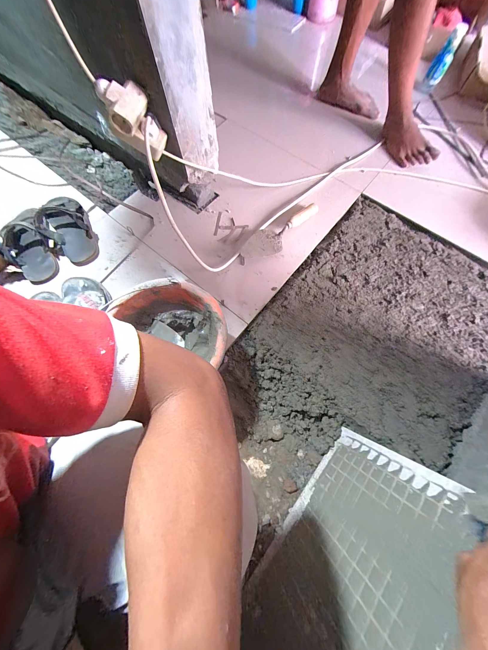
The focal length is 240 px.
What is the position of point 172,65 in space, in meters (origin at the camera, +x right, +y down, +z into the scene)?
(-0.144, -0.522, 0.449)

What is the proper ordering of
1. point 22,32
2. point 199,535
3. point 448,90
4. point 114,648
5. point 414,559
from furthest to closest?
point 448,90 > point 22,32 > point 114,648 > point 414,559 > point 199,535

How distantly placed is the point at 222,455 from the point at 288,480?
0.477m

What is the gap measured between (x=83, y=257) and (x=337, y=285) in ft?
2.451

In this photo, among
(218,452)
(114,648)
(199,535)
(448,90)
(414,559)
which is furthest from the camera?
(448,90)

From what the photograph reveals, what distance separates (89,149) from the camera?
865 millimetres

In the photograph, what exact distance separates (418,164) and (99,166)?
1.086 metres

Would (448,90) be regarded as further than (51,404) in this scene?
Yes

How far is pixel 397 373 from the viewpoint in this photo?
1.910 ft

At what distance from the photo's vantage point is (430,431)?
22.00 inches

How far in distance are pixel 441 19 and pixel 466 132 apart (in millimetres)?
442

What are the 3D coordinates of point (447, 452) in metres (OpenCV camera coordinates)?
(0.462, 0.285, 0.548)

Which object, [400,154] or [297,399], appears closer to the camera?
[297,399]

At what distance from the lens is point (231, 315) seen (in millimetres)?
649

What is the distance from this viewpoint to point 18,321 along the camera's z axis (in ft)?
0.511

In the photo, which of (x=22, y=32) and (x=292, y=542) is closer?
(x=292, y=542)

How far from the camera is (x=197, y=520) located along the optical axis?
163 millimetres

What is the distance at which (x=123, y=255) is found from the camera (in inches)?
27.59

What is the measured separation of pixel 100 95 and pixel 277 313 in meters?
0.591

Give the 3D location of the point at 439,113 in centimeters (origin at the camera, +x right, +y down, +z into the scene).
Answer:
(68.3, -74.2, 77.5)

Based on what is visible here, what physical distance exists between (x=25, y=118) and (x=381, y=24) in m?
1.488

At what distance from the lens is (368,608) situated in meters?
0.341

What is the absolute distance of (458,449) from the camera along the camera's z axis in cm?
54.4
